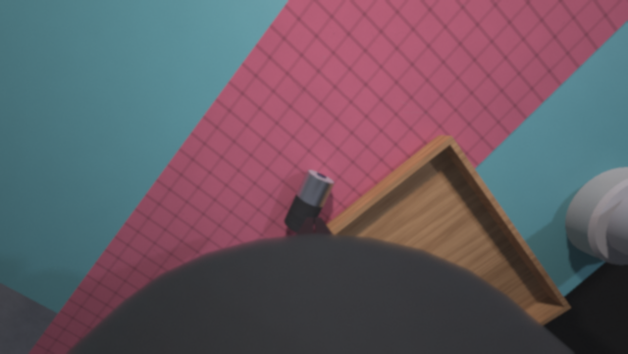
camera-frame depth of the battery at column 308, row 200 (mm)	179
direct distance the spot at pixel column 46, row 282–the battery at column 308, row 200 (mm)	279
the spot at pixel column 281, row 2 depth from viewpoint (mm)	171
